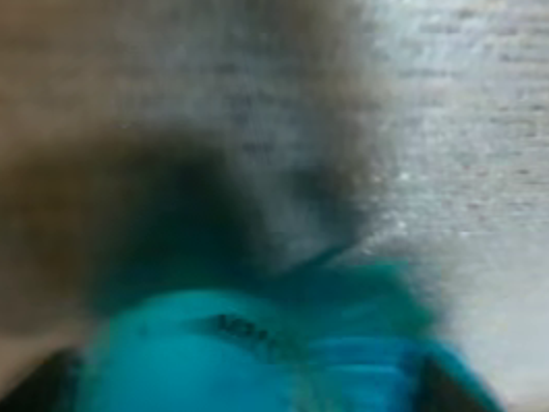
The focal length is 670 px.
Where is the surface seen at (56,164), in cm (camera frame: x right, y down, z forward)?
(-2.2, -0.4, 6.6)

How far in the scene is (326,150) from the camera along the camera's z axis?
75 millimetres

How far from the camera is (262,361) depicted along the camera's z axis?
0.076 m

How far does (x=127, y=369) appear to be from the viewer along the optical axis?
73 mm

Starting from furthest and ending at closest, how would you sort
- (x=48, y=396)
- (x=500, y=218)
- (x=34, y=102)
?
(x=500, y=218) → (x=48, y=396) → (x=34, y=102)

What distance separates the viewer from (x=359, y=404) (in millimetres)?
90

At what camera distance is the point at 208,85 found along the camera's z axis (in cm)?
6.2

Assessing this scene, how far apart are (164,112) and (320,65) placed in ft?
0.051

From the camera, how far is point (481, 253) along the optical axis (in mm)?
112

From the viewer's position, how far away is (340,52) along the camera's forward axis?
0.062 meters

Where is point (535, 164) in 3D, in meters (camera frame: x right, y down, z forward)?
(0.034, -0.006, 0.090)

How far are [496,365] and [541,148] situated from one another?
0.339 feet

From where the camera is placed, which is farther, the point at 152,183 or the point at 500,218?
the point at 500,218

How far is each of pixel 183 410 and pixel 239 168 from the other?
26 mm

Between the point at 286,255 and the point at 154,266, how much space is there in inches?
0.73

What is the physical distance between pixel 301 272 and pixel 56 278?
0.035m

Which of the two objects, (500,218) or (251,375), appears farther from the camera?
(500,218)

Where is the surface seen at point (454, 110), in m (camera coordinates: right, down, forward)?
(0.020, -0.011, 0.075)

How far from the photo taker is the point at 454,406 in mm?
78

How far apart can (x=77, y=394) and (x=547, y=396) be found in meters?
0.189

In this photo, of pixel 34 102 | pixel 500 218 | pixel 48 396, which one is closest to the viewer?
pixel 34 102

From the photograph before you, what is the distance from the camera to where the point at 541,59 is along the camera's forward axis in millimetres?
70

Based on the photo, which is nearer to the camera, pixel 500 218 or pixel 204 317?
pixel 204 317
